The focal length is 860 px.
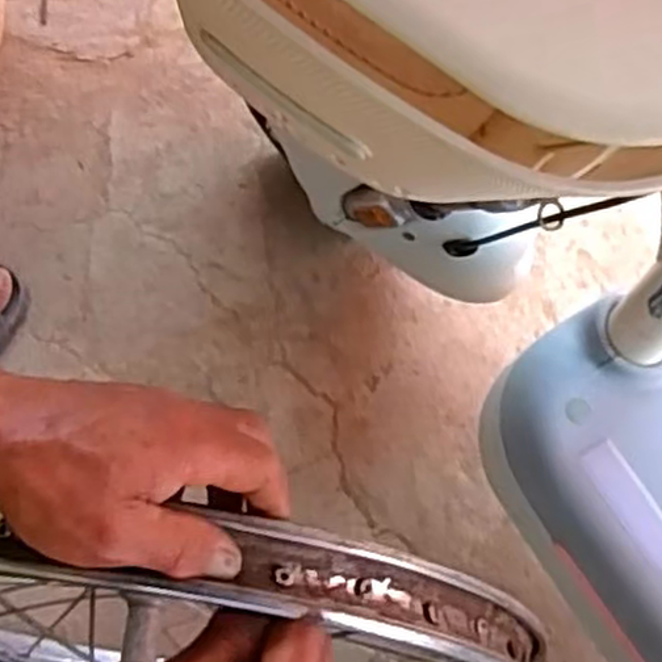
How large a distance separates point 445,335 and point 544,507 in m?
0.343

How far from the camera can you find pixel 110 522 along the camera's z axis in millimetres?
343

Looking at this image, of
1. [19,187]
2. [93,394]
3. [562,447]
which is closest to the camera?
[93,394]

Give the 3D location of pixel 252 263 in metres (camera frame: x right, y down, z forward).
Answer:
(-0.092, -0.079, 0.991)

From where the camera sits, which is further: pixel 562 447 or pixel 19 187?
pixel 19 187

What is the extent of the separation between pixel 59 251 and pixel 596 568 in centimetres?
61.0

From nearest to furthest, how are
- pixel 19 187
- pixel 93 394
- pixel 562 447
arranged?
pixel 93 394 → pixel 562 447 → pixel 19 187

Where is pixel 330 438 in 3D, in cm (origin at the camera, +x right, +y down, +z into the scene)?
(-0.4, 11.0, 95.3)

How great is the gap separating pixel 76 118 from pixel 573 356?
0.640 metres

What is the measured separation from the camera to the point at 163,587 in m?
0.371

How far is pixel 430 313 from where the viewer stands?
1034 millimetres

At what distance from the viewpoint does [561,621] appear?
0.938 metres

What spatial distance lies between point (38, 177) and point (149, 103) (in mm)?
177

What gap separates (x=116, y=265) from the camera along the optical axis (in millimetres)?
961

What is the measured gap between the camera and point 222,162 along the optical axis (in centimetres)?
102.0

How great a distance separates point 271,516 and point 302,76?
19.6cm

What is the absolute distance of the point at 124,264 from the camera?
0.964 m

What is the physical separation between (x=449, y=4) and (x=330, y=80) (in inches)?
2.28

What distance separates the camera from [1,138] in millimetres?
969

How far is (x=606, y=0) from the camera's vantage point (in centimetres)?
33.5

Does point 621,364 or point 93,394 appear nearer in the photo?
point 93,394

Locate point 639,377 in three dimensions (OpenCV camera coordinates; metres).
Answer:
(0.231, 0.030, 0.701)
